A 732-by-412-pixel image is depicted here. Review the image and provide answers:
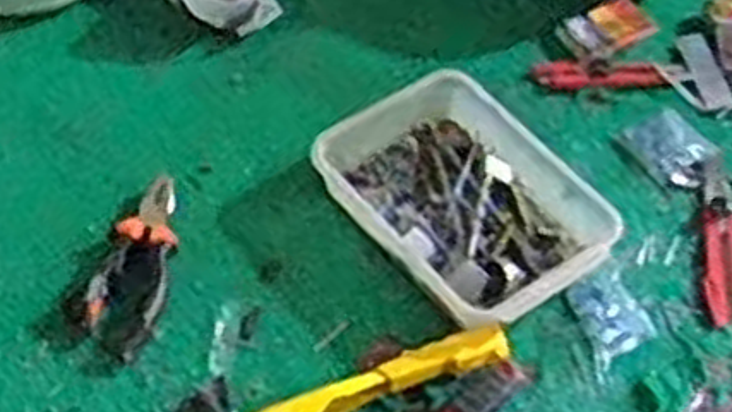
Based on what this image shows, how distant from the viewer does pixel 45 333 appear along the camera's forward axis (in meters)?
0.953

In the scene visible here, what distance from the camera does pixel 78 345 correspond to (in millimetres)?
943

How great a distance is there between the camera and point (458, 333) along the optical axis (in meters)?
0.957

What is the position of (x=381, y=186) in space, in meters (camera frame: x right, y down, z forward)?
(0.013, -0.017, 1.059)

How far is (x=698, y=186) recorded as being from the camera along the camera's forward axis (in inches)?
44.07

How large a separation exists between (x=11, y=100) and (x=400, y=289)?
39.7cm

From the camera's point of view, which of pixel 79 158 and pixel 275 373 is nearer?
pixel 275 373

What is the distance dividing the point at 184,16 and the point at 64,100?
14.0 centimetres

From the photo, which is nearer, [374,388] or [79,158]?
[374,388]

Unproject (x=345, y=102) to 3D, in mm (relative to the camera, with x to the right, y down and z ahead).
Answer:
(-19, -95, 1137)

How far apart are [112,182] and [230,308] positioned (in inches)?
6.60

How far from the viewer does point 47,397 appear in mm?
908

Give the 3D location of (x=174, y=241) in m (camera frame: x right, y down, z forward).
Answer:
(-0.157, 0.029, 0.997)

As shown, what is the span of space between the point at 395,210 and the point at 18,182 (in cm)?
32.5

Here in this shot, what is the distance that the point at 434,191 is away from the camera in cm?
105.2

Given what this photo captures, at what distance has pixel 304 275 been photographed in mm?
1012

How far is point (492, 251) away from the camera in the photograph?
1016mm

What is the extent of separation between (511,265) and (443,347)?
100 mm

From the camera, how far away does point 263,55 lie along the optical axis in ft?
3.787

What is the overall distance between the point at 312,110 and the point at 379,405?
1.045 ft
